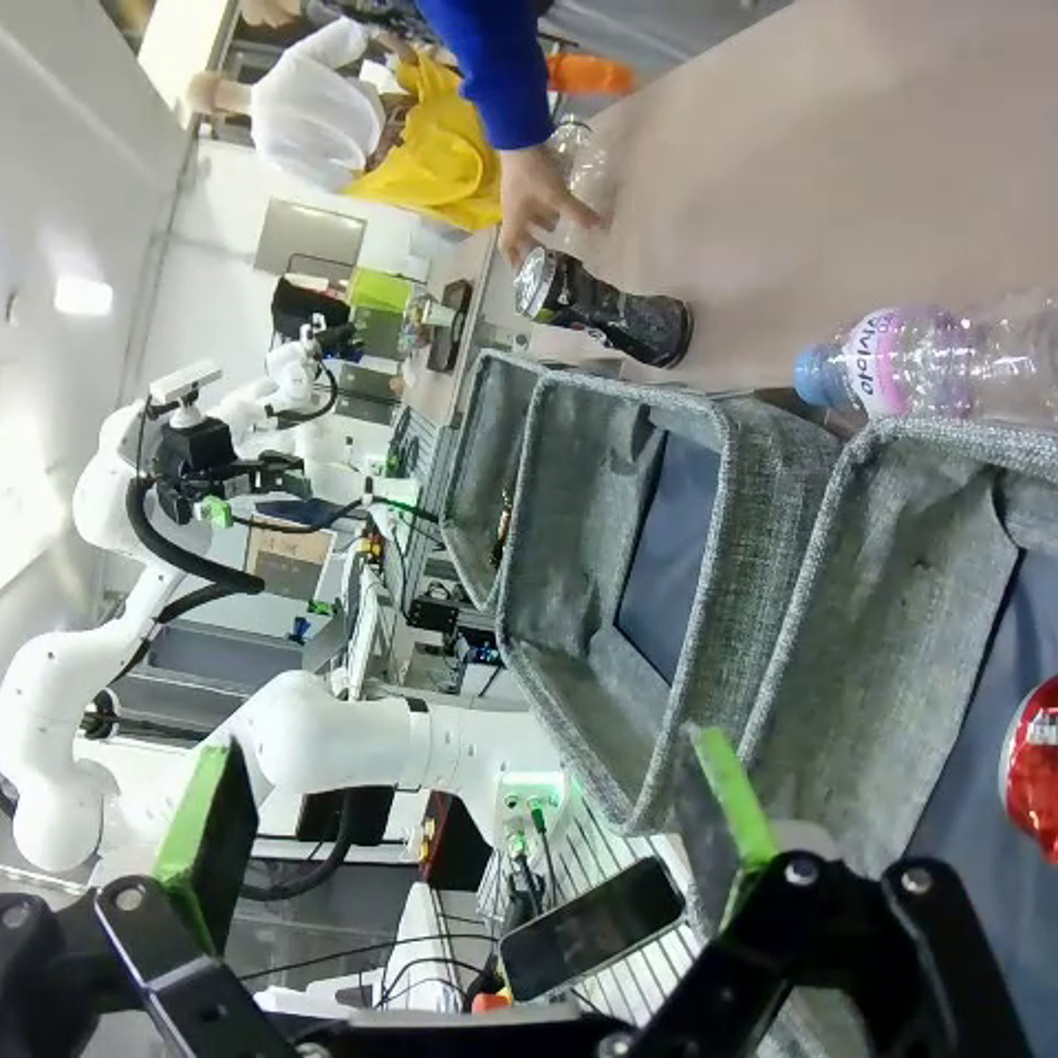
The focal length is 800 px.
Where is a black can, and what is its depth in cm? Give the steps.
Location: (649, 329)
Endpoints: (519, 274), (689, 342)
Apparent size = sqrt((689 - 519)^2 + (342 - 274)^2) = 183 px
Physical size ≈ 14.1 cm
Distance = focal length * physical size / apparent size = 800 * 14.1 / 183 = 61.6 cm
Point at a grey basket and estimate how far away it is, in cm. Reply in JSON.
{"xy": [589, 463], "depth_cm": 61.3}
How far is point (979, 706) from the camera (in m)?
0.261
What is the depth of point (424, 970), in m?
1.049
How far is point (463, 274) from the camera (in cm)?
239.3
